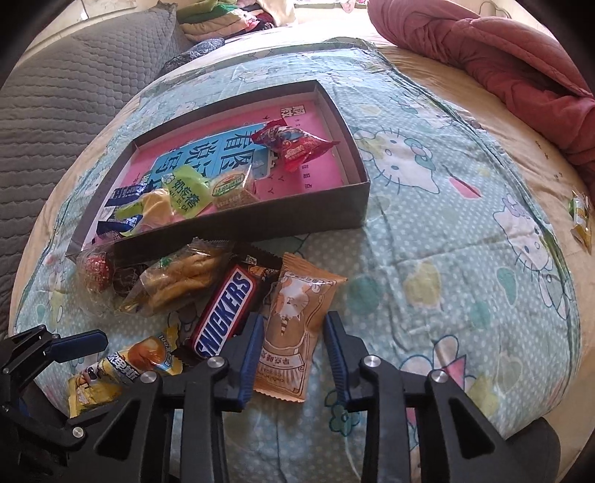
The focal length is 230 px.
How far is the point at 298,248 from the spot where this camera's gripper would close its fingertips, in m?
0.049

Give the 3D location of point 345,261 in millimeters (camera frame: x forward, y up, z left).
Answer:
(139, -1, -31)

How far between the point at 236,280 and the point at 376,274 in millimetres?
82

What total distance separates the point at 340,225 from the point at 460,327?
0.338ft

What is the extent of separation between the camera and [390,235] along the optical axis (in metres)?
0.141

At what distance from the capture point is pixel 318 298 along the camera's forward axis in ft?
0.383

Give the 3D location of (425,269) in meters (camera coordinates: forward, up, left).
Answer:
(0.125, -0.006, -0.080)

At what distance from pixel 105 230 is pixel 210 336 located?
175 millimetres

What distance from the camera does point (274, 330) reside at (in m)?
0.108

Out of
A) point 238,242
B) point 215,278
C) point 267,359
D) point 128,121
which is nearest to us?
point 267,359

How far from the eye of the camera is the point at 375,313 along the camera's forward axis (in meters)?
0.118

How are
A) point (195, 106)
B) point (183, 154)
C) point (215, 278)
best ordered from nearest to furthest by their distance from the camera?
point (215, 278) < point (183, 154) < point (195, 106)

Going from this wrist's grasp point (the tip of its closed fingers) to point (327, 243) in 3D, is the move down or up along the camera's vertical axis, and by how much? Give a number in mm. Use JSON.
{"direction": "up", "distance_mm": 47}

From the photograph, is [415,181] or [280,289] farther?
[415,181]

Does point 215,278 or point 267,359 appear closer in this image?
point 267,359

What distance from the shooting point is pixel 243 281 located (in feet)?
0.422

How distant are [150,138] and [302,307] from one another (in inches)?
13.95

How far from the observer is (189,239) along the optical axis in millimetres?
148

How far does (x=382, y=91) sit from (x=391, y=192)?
0.237m

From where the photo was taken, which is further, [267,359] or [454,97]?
[454,97]

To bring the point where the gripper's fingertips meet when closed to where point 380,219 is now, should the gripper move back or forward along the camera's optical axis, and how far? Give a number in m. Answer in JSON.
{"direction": "forward", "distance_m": 0.021}

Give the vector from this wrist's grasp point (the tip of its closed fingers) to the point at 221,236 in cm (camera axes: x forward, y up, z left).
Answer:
(2.1, 5.2, 5.2)

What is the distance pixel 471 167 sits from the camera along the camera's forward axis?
17.1 centimetres

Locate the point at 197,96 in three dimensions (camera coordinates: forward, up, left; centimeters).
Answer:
(36.1, 34.8, 20.7)

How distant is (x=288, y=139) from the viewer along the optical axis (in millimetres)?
142

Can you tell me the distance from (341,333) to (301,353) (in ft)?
0.077

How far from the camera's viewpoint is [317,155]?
0.138 m
